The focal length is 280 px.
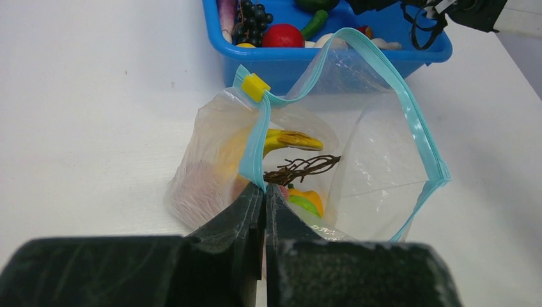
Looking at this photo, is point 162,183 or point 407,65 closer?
point 162,183

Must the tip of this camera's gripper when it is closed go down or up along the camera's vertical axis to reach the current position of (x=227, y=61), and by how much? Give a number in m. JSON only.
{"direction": "up", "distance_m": 0.149}

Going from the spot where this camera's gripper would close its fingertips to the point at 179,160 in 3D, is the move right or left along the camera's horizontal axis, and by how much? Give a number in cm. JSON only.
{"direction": "left", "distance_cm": 13.1}

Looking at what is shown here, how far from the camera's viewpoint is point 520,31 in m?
0.317

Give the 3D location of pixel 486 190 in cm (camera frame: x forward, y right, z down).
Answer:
(49.9, 38.6, 6.2)

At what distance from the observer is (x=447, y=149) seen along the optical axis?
1.703 ft

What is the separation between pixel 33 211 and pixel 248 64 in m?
0.321

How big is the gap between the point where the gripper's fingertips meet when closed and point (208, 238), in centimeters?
7.6

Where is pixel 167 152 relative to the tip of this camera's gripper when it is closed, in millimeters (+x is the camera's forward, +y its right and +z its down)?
(248, -150, -23)

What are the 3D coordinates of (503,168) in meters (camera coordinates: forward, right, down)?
(0.533, 0.446, 0.023)

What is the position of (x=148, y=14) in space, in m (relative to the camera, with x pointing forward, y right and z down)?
(0.500, -0.230, -0.259)

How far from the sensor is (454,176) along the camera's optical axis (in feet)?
1.626

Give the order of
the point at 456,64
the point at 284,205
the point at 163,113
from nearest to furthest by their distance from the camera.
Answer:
the point at 284,205 < the point at 163,113 < the point at 456,64

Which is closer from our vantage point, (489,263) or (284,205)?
(284,205)

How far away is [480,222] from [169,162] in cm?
51.5

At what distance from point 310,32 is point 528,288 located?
0.567 meters

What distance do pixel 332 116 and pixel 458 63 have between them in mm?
413

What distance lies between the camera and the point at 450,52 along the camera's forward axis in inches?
17.61

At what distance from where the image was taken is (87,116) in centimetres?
39.4

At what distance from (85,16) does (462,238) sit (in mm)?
728

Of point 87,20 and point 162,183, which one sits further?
point 87,20

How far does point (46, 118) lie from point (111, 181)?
0.134 metres

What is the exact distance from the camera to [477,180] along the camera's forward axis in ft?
1.656

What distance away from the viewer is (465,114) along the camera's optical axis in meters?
0.574

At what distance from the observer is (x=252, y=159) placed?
5.34 inches

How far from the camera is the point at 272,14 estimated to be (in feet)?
1.878

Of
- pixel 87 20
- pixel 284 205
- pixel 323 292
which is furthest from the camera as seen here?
pixel 87 20
